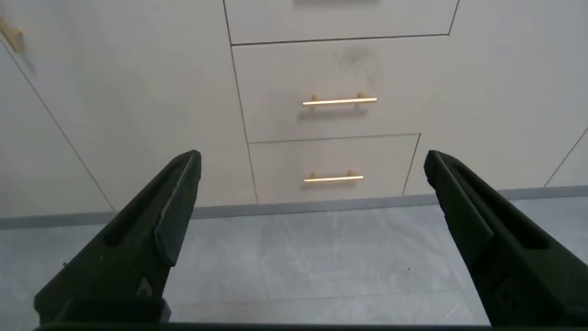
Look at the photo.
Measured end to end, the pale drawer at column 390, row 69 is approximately 440 millimeters.
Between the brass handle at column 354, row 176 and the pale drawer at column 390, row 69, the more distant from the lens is the brass handle.
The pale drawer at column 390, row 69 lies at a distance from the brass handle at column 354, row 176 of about 300 millimeters.
